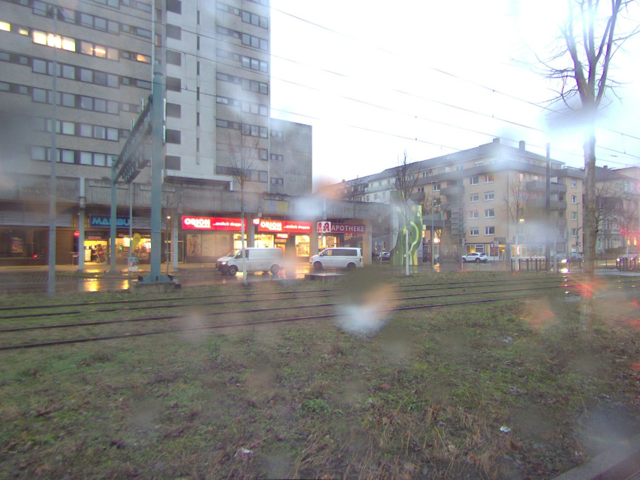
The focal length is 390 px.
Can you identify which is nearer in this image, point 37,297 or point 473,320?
point 473,320

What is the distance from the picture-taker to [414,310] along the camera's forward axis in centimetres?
898

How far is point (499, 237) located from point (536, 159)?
57.6ft

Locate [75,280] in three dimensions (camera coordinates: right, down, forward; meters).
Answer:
(-21.75, 3.44, 33.89)

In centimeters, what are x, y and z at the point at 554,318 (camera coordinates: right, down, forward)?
(466, 150, 810)

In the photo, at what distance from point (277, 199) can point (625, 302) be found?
2973 centimetres

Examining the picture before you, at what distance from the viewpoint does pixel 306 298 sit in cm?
1059

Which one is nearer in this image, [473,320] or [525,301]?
[473,320]

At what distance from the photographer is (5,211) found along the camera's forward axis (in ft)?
88.7

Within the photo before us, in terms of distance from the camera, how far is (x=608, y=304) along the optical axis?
9.82m

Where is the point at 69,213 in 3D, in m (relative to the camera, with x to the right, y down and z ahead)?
(-19.24, -1.98, 29.19)

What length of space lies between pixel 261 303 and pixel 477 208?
2533 inches

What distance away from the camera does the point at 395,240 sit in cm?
4608

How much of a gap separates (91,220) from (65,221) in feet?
5.79

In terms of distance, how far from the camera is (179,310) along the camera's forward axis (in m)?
8.44

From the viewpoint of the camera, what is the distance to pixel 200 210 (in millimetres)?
40071

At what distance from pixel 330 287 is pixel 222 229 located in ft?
97.9

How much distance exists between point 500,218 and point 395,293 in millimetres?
58434

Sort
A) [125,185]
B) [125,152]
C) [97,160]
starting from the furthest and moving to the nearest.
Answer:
[97,160]
[125,185]
[125,152]

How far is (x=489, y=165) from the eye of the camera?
2571 inches

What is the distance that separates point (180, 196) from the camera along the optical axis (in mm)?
32137

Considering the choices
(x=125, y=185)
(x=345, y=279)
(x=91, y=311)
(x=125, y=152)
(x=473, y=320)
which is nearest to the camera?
(x=473, y=320)
